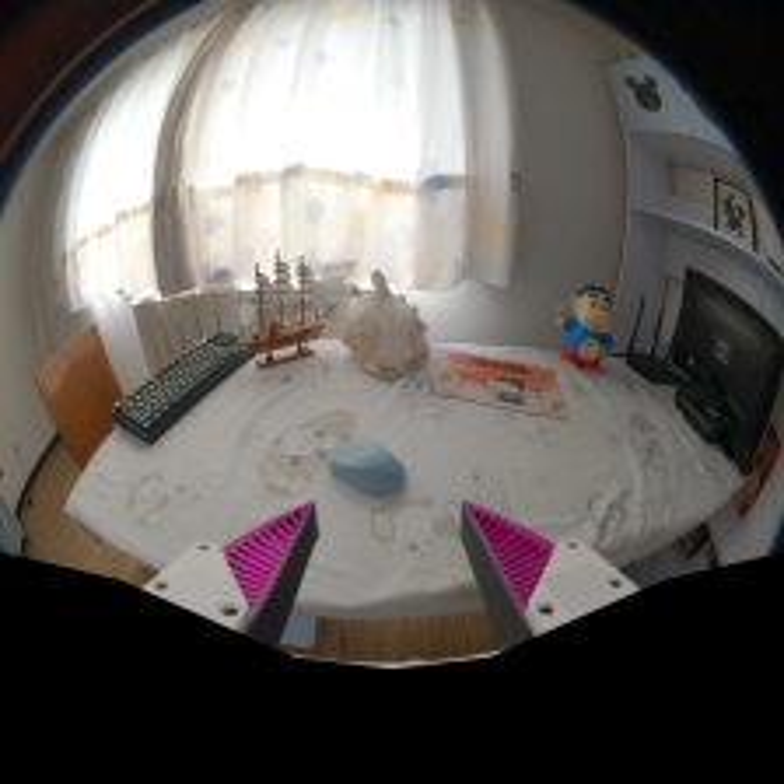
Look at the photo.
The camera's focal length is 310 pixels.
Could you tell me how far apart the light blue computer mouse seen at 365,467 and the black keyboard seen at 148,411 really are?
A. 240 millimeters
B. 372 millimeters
B
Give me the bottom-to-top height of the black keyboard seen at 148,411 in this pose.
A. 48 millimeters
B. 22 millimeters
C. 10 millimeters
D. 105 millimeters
A
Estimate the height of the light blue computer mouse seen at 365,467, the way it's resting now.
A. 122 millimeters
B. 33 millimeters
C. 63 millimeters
B
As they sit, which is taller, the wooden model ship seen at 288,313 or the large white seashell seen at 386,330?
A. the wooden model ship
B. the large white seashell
A
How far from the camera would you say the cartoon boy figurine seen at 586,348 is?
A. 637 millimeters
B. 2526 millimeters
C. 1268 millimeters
A
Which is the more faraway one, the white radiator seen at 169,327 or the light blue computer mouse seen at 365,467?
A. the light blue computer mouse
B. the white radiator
B
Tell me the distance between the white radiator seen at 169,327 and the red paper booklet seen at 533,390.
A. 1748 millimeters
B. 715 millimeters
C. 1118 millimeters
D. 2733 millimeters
C
